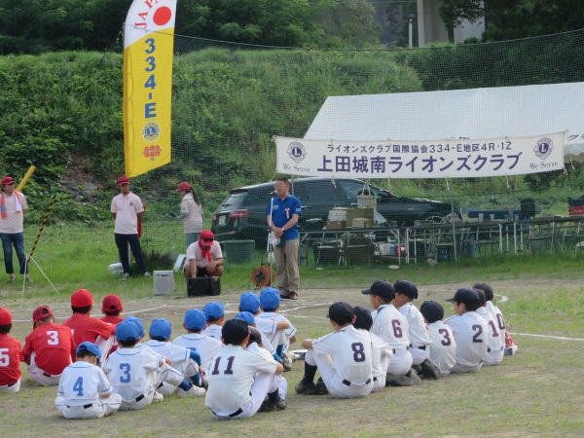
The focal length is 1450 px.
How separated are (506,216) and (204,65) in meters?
14.3

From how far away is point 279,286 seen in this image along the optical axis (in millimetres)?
21523

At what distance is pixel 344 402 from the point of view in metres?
11.5

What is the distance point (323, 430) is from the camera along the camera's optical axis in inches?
394

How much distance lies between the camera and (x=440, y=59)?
34499 mm

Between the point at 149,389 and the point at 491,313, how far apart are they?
369 cm

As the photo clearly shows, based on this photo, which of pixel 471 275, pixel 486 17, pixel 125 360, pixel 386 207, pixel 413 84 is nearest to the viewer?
pixel 125 360

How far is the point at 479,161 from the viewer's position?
1015 inches

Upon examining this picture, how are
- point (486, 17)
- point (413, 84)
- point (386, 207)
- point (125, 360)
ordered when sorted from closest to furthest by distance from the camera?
point (125, 360), point (386, 207), point (413, 84), point (486, 17)

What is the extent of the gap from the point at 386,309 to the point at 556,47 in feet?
75.3

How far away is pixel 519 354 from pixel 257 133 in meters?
26.0

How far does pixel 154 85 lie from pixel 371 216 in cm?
486

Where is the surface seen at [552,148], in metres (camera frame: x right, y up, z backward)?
(4.53, 1.23, -25.22)

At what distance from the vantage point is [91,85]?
1845 inches

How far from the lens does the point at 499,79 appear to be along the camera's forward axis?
1378 inches

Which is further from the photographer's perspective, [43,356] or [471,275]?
[471,275]

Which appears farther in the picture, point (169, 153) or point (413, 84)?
point (413, 84)

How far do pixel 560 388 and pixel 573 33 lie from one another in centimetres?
2301

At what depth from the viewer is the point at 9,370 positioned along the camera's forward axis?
1270 centimetres

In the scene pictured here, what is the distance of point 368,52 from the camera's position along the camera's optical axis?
124 ft

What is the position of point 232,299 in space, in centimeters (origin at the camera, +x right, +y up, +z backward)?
(-88, -118, -2130)

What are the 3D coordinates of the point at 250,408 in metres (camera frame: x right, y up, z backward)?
(-0.31, -1.41, -10.78)
